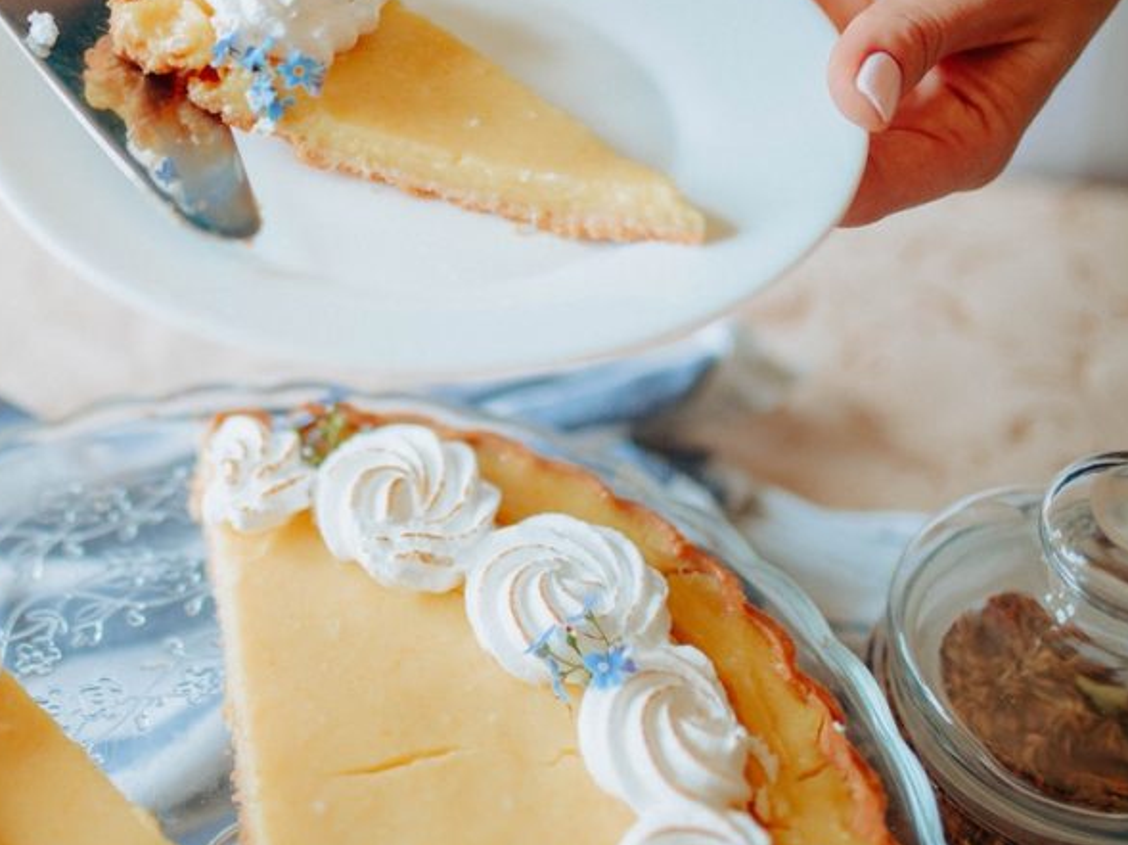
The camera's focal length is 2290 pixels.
The real width of the whipped cream swirl at (562, 591) is roughly 0.042m.
From the lens, the whipped cream swirl at (562, 591) is about 0.486m away.
